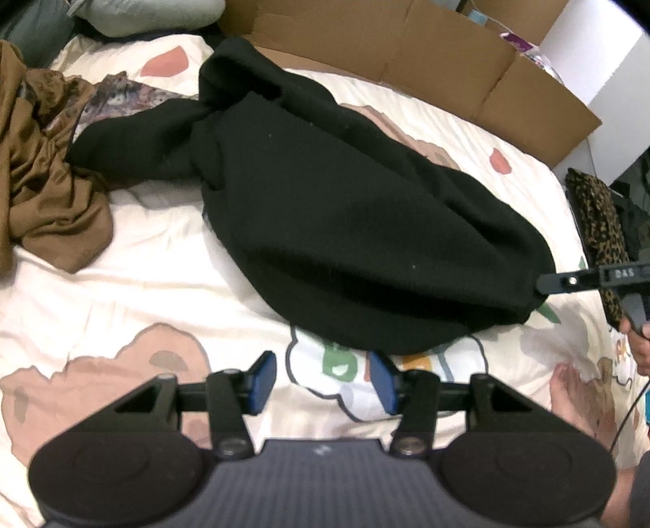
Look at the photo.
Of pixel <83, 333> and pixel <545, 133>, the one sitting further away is pixel <545, 133>.
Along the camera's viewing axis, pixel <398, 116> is 16.1 inches out.
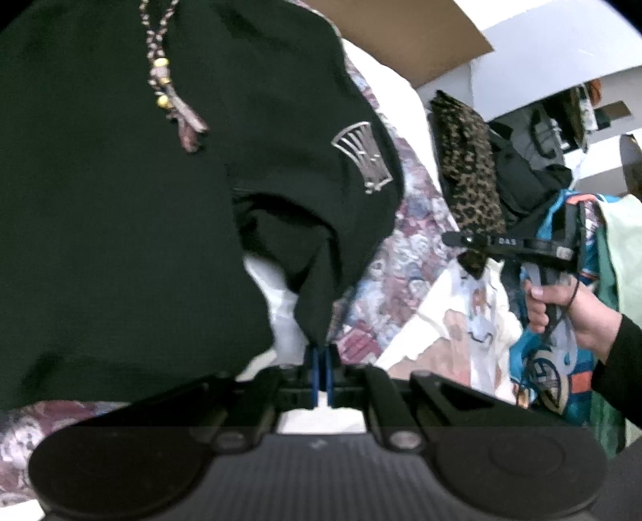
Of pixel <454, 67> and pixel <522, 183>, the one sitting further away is pixel <522, 183>.
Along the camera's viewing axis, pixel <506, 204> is 21.7 inches out.
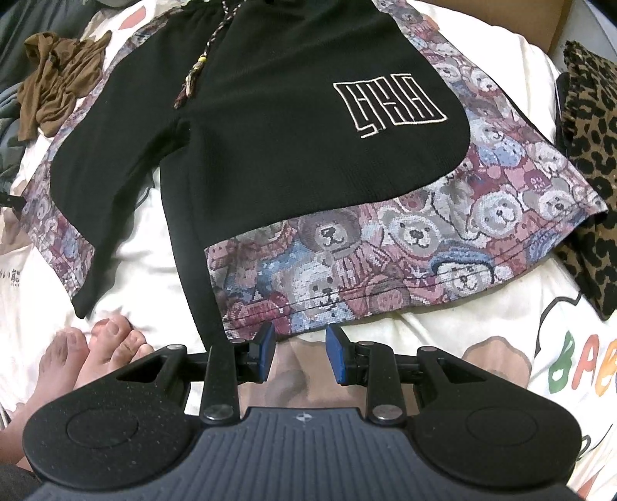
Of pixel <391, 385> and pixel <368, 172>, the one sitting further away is pixel <368, 172>.
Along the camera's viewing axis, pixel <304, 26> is 10.9 inches out.
